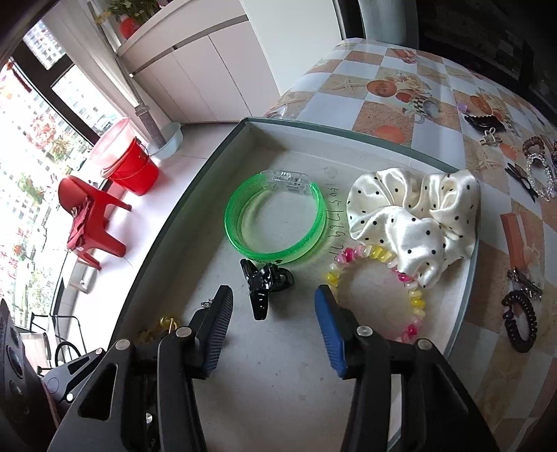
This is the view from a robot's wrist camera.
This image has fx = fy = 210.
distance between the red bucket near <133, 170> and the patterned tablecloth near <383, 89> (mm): 1351
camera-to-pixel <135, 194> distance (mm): 1248
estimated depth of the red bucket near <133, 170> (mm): 1075
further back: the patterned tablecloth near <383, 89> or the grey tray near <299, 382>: patterned tablecloth
